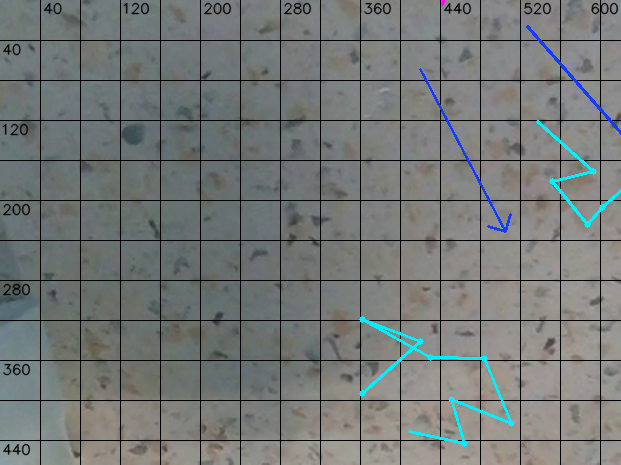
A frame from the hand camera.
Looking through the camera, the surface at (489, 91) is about 0.11 metres away.
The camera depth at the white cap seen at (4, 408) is 0.10 metres.
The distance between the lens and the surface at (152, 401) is 0.11 metres.
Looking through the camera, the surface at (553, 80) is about 0.11 metres away.
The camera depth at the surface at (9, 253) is 0.10 metres.
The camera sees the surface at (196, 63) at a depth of 0.10 metres.
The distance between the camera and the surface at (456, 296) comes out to 0.11 metres.
